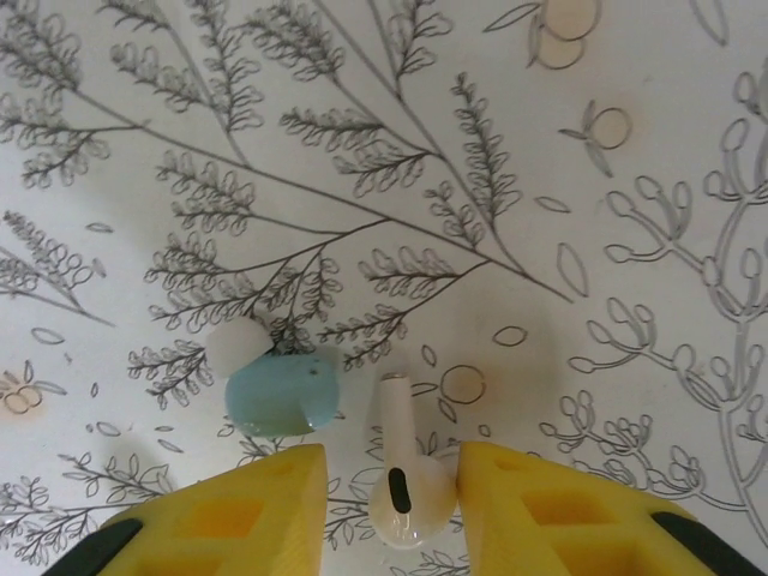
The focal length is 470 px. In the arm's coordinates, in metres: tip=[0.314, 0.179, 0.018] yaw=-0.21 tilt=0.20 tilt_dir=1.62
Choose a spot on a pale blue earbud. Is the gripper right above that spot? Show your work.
Pale blue earbud: pixel (280, 391)
Going straight down, the gripper lands at: (393, 466)
Offset right in the image ≈ -0.019 m
Offset up in the image ≈ 0.018 m
Image right, in the arm's axes = (cos(yaw), sin(yaw)) = (cos(-0.21), sin(-0.21)) = (0.978, -0.208)
Image up, in the arm's axes = (-sin(yaw), cos(yaw)) = (0.208, 0.978)
Move = offset right × image right + offset up × image up = -0.019 × (0.978, -0.208) + 0.018 × (0.208, 0.978) = (-0.015, 0.022) m
New position = tip + move = (0.314, 0.179) + (-0.015, 0.022) = (0.299, 0.201) m
Distance to move = √((-0.015)² + 0.022²) = 0.027 m
Lined up (within 0.02 m)? 0.027 ≥ 0.02, so no
